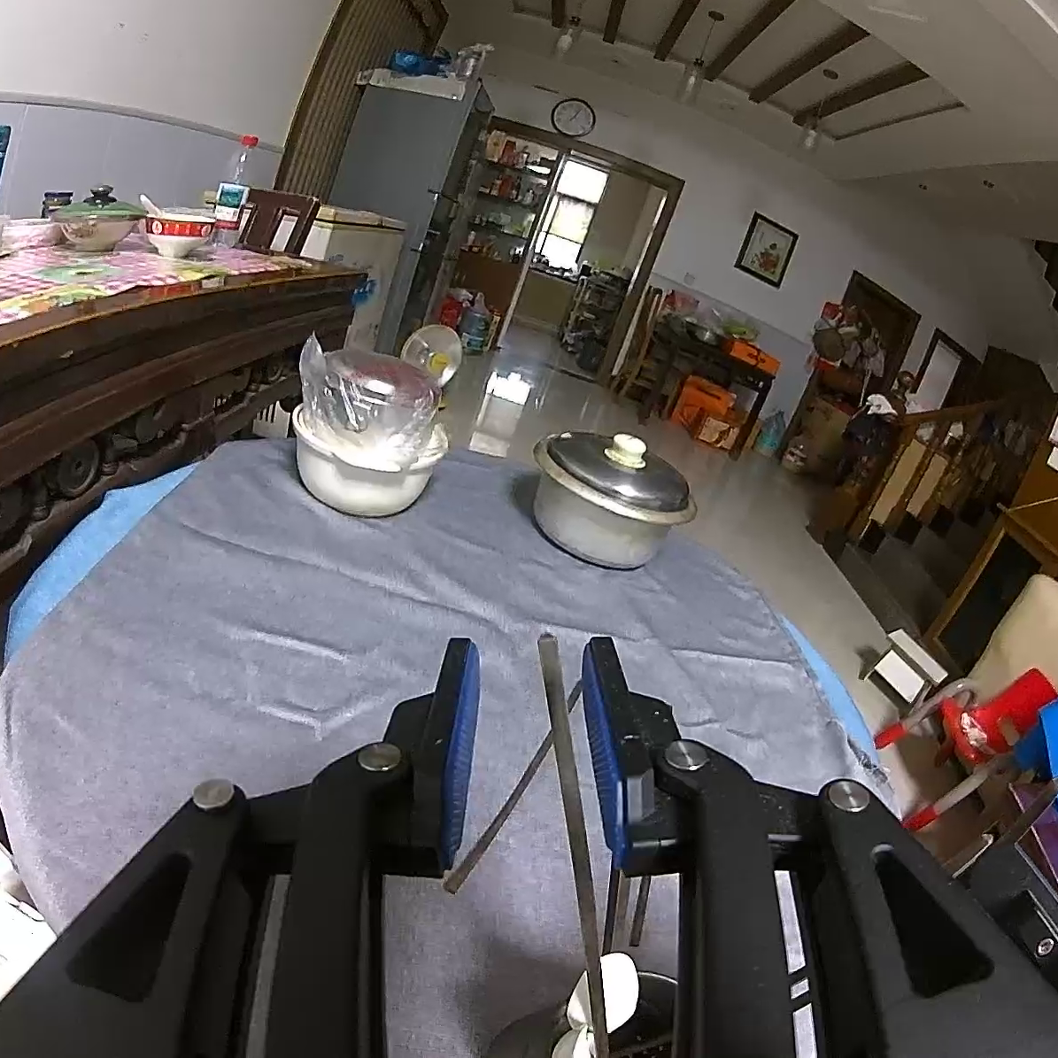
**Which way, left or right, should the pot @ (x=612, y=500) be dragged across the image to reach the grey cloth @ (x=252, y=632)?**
Left

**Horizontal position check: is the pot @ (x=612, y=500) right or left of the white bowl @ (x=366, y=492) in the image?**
Right

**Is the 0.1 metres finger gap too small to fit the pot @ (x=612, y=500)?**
Yes

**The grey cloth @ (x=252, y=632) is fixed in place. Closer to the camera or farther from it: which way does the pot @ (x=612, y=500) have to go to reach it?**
Closer

